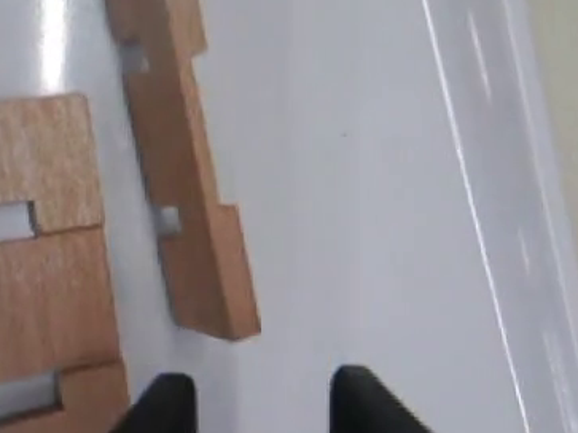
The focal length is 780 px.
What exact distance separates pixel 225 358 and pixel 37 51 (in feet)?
0.235

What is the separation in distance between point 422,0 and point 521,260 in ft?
0.224

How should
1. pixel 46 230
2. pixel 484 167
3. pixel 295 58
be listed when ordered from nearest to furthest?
pixel 46 230 < pixel 295 58 < pixel 484 167

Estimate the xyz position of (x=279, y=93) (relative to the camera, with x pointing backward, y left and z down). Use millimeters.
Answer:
(-163, 2, -25)

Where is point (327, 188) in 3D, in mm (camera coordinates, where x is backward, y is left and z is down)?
(-170, -8, -6)

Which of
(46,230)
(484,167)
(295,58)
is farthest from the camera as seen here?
(484,167)

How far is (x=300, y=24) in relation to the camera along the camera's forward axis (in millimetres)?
163

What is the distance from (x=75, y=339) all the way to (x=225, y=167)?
0.148 ft

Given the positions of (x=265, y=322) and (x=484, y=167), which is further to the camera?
(x=484, y=167)

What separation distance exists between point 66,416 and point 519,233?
117mm

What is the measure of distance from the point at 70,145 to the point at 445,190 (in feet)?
0.285

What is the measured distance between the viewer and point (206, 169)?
13.4 centimetres

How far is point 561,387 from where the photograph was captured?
0.208m

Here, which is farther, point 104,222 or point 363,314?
point 363,314

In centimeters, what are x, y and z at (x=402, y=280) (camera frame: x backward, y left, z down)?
(-18.2, -2.6, 1.5)

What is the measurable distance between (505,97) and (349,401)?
0.371 feet

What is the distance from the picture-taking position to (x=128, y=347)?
0.153 m

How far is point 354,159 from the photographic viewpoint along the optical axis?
17.3 cm

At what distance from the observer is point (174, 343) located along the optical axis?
6.20 inches

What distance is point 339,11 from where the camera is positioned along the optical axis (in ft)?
0.549

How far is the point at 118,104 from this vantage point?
148 mm

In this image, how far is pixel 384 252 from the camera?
7.05 inches

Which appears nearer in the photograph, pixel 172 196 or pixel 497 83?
pixel 172 196
